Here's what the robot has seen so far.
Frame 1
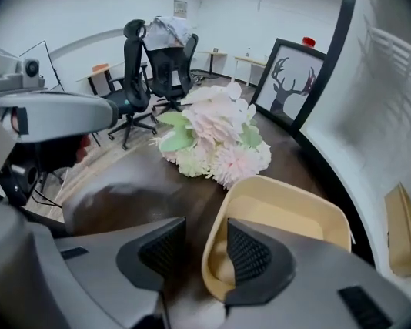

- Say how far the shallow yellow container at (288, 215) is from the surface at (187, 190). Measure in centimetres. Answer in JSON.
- {"value_cm": 13.8}
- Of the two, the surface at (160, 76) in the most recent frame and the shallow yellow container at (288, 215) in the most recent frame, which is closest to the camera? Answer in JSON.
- {"value": "shallow yellow container at (288, 215) in the most recent frame"}
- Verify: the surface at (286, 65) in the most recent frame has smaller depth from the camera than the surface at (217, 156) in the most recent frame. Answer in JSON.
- {"value": false}
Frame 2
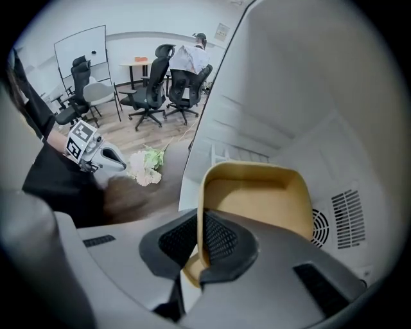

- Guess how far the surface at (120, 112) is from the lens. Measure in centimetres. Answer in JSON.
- {"value_cm": 142.3}
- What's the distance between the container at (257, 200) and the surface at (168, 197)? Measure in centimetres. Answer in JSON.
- {"value_cm": 32.2}
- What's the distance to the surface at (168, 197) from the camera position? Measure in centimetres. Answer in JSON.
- {"value_cm": 35.5}
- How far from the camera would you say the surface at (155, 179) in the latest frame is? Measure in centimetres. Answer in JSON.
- {"value_cm": 34.2}
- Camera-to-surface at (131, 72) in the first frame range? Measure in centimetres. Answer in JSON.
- {"value_cm": 74.2}
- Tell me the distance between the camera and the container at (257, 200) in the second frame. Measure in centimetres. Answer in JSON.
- {"value_cm": 13.6}
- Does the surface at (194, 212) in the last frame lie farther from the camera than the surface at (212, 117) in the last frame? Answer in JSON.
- {"value": false}
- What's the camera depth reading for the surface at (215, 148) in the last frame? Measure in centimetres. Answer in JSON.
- {"value_cm": 20.6}
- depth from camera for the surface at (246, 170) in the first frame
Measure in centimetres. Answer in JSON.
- {"value_cm": 12.5}
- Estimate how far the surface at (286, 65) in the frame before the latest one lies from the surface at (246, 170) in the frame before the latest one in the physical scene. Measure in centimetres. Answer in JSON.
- {"value_cm": 29.1}
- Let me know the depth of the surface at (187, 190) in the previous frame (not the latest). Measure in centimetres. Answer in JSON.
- {"value_cm": 14.8}
